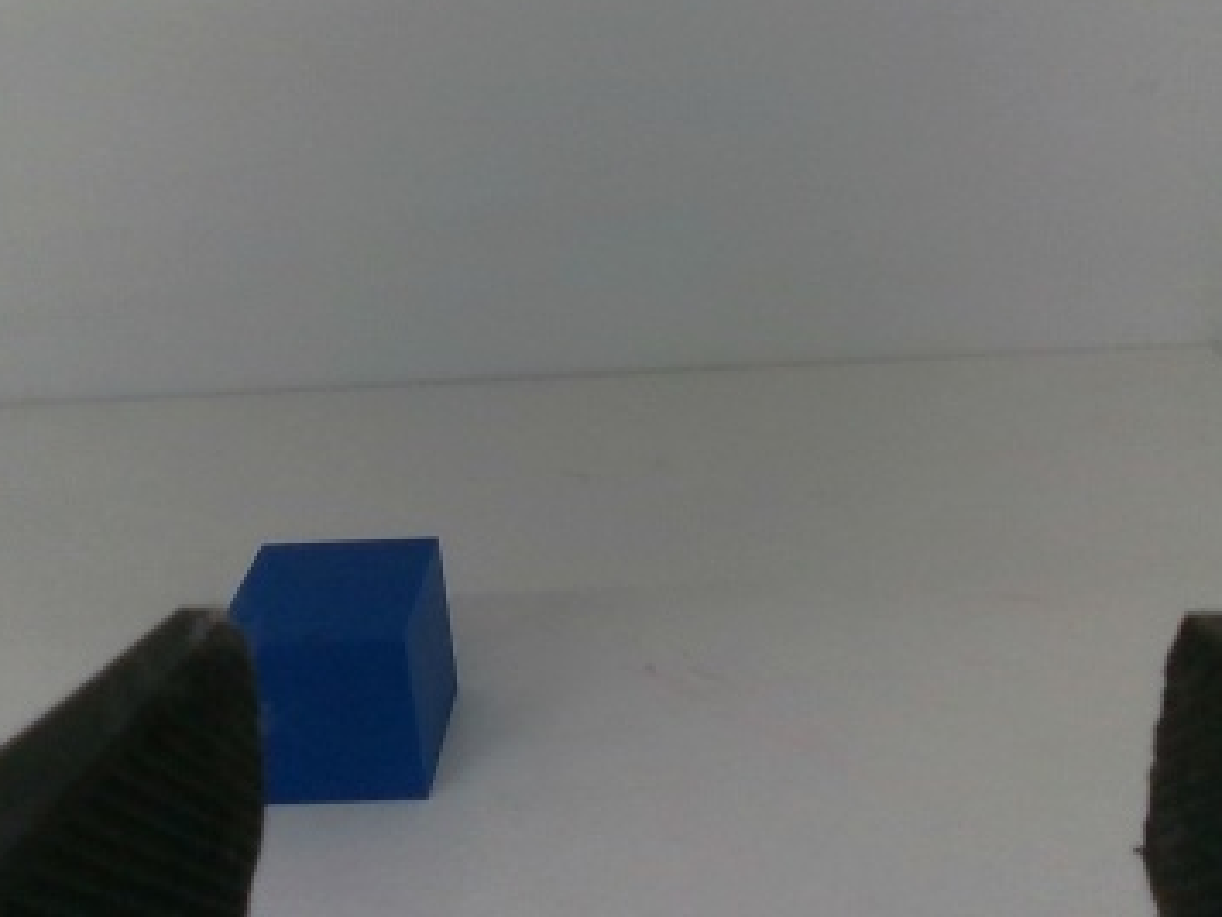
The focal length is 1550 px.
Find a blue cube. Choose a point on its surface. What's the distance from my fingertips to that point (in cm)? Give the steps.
Where the fingertips would meet: pixel (701, 725), depth ≈ 11.9 cm
Blue cube: pixel (348, 664), depth ≈ 39.4 cm
Ahead = object depth − fingertip depth = 39.4 − 11.9 = 27.5 cm
Right of the fingertips ≈ -7.2 cm
Down from the fingertips ≈ 5.9 cm
Straight-line distance = √(ahead² + right² + down²) = √(27.5² + (-7.2)² + 5.9²) = 29.0 cm
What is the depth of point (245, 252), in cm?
66.5
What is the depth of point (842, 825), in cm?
39.0
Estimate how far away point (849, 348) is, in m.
0.669
